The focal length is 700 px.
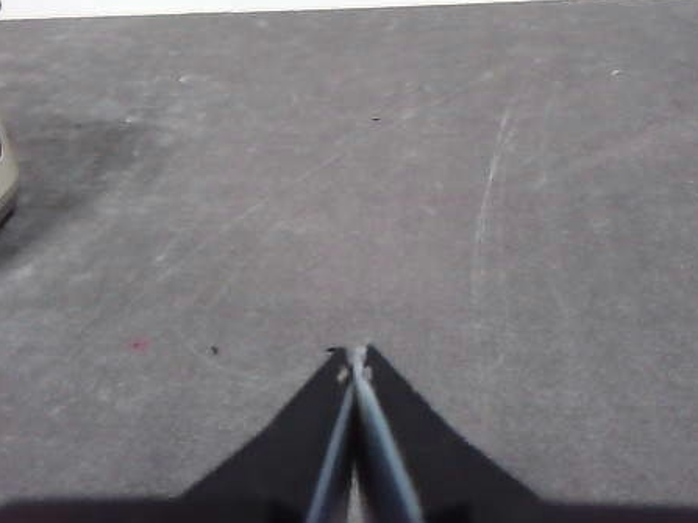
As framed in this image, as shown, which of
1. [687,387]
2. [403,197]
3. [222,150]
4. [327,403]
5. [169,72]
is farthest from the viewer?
[169,72]

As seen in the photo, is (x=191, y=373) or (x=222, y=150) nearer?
(x=191, y=373)

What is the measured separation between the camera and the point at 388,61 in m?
0.603

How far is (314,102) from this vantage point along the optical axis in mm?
542

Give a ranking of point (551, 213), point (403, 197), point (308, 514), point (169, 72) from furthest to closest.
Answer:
point (169, 72) > point (403, 197) > point (551, 213) > point (308, 514)

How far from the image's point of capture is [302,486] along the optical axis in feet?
0.271

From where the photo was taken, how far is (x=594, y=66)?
0.564 m

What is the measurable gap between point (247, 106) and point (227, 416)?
317 mm

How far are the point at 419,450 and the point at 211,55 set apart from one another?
611 millimetres

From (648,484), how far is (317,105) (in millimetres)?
372

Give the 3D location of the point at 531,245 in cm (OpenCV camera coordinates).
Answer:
(9.5, -0.8, 36.7)

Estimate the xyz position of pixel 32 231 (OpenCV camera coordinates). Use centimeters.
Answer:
(-18.3, -1.7, 41.1)

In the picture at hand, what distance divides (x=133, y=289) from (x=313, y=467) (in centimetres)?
29.1

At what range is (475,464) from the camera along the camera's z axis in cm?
8.9

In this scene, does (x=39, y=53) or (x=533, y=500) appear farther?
(x=39, y=53)

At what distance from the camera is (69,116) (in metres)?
0.548

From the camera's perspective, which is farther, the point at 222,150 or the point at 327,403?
the point at 222,150

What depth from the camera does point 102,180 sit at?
457mm

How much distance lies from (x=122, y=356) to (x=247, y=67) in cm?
36.4

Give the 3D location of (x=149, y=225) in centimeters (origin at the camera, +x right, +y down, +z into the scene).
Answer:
(-11.5, -2.1, 40.8)

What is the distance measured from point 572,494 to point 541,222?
17.3 cm

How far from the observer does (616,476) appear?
9.90 inches

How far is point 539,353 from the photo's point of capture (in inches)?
11.92
